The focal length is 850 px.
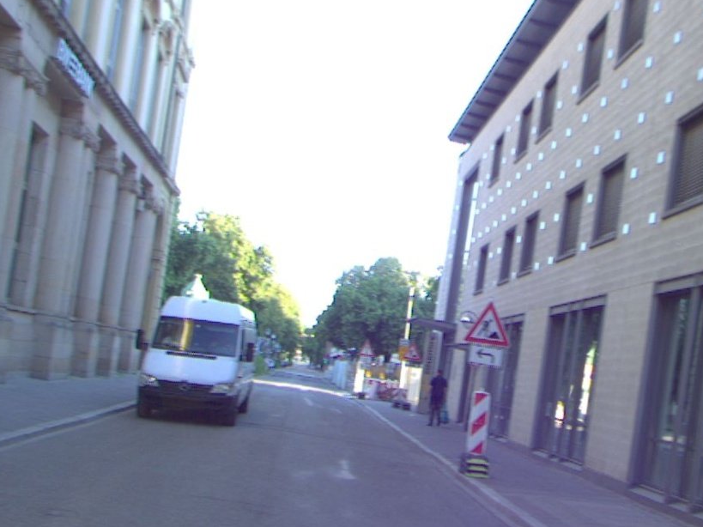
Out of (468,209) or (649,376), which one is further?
(468,209)

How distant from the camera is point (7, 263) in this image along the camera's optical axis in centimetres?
1730

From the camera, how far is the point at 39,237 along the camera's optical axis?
812 inches

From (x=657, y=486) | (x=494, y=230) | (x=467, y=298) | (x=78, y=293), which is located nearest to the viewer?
(x=657, y=486)

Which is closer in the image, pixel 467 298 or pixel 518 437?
pixel 518 437

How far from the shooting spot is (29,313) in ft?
66.1

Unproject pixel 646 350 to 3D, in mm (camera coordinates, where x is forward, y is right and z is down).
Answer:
(13437, 4869, 1358)

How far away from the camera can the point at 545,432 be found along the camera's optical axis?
1894 cm

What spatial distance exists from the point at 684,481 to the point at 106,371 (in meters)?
19.6

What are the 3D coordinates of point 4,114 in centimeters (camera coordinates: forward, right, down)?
(1673, -620, -251)

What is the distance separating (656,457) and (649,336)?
1.91 meters

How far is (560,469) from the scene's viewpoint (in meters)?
16.6

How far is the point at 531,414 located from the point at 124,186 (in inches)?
586

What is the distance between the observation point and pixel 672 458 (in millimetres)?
13148

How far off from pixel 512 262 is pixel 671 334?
12.2 metres

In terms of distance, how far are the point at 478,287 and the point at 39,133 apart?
14680 mm

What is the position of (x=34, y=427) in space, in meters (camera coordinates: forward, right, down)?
(12.79, -4.58, 2.34)

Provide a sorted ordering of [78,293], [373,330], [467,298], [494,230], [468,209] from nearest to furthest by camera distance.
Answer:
[78,293], [494,230], [467,298], [468,209], [373,330]

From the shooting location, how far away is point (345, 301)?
79687 millimetres

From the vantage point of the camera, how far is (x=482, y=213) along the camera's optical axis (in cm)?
3004

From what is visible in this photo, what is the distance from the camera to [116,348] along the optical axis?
27.1 m

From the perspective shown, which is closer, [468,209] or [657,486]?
[657,486]

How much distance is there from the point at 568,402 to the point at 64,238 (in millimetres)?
12300
